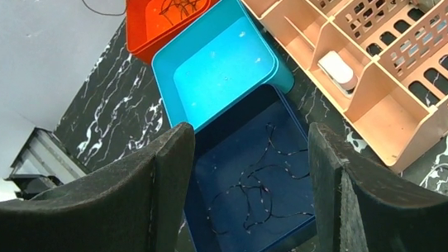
**Question:** Does the right half of the photo contain less or more of the peach file rack at x=348, y=14 than the left half?
**Answer:** more

**Question:** If I pad the canvas so the peach file rack at x=348, y=14 ends up centred, which side needs the extra padding, right or left?
**Answer:** right

